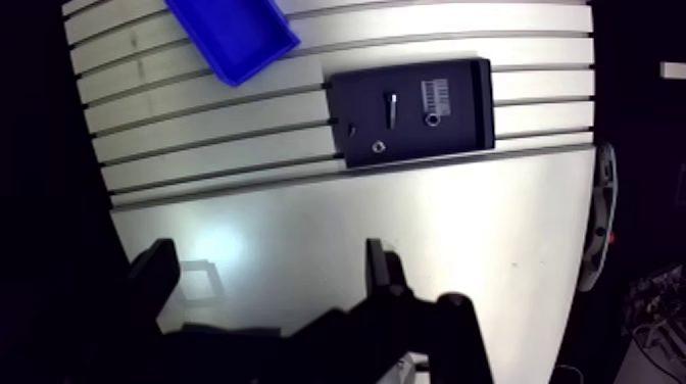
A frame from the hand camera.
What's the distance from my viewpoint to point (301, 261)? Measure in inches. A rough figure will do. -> 24 inches
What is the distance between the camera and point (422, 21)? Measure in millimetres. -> 467 millimetres
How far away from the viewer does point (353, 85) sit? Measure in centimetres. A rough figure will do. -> 50 centimetres
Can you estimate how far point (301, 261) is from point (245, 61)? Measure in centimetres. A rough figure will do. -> 31 centimetres
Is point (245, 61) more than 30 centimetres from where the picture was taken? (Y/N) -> Y
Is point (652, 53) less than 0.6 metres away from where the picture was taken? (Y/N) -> N
